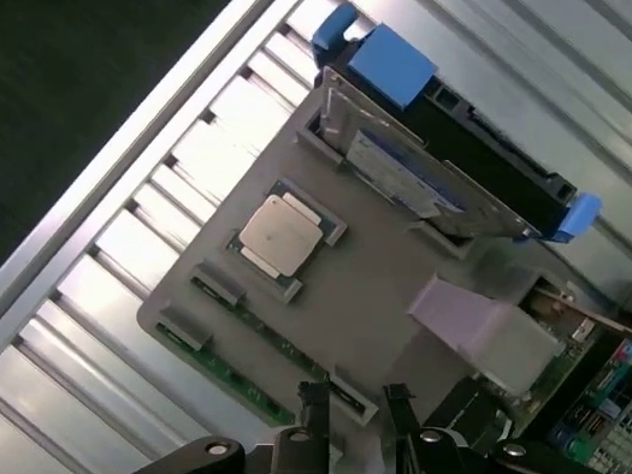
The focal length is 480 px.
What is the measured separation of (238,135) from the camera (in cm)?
32.4

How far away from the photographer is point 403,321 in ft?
1.04

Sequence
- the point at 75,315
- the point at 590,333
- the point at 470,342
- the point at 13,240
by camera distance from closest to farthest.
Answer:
1. the point at 470,342
2. the point at 590,333
3. the point at 75,315
4. the point at 13,240

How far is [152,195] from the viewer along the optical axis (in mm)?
325

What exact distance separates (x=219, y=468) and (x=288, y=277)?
0.698 feet

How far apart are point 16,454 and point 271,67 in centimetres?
31.2

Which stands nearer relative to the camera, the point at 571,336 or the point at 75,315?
the point at 571,336

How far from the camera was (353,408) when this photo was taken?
30.1 cm

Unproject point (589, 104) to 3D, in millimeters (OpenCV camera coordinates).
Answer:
(193, -94, 323)

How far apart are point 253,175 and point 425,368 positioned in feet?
0.57

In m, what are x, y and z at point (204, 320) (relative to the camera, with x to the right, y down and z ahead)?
(-0.074, 0.055, 0.317)

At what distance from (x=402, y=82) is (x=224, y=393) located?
0.795 ft

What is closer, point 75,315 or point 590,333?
point 590,333

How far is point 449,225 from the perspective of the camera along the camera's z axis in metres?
0.25

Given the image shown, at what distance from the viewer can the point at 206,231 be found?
12.54 inches

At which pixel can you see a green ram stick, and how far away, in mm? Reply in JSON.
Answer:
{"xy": [223, 372], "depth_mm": 301}

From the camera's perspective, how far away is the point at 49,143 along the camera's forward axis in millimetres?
1155

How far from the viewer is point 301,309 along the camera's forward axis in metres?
0.32
